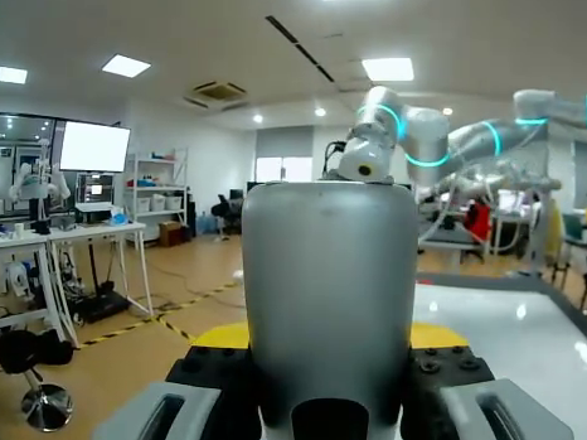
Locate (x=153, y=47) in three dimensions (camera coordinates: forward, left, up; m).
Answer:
(2.312, 1.733, 1.934)

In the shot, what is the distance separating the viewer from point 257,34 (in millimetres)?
2276

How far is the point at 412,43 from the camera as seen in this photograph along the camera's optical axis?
2135mm

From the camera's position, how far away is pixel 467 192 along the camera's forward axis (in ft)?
4.705

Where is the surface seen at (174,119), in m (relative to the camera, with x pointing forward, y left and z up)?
(4.601, 2.392, 1.905)

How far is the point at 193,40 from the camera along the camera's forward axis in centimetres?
231.6

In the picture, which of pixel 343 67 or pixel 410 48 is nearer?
pixel 410 48

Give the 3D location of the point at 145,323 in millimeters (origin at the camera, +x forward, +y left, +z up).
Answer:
(1732, 1171, -793)

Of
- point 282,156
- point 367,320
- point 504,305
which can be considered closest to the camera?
point 367,320

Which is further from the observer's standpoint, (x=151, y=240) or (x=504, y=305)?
(x=151, y=240)

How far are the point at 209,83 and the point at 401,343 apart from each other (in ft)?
14.239

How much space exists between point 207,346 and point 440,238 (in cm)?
171.1

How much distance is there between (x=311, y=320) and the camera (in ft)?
0.234

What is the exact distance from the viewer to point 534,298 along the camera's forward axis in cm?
47.4

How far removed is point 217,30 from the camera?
2.168 metres

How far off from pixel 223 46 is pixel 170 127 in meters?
2.614

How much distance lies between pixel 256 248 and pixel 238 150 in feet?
20.091

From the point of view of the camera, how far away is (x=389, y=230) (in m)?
0.071

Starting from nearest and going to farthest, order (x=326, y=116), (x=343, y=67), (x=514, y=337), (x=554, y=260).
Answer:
1. (x=514, y=337)
2. (x=554, y=260)
3. (x=343, y=67)
4. (x=326, y=116)

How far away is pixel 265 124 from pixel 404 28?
3961 mm

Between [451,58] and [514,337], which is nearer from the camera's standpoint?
[514,337]

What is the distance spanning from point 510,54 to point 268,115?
14.079 feet

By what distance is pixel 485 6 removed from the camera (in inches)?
47.29
